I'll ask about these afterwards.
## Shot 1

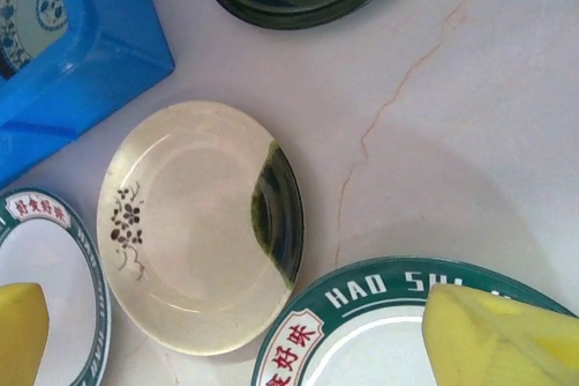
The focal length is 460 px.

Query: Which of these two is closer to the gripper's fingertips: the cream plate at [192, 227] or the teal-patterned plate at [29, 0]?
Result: The cream plate
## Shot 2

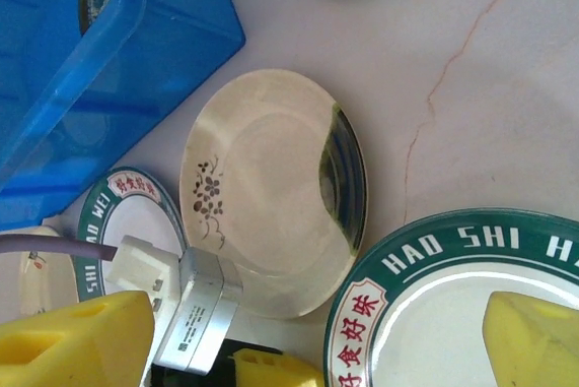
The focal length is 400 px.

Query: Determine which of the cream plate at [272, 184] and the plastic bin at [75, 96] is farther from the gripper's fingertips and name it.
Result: The plastic bin
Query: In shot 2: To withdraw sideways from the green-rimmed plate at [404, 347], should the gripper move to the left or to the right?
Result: Left
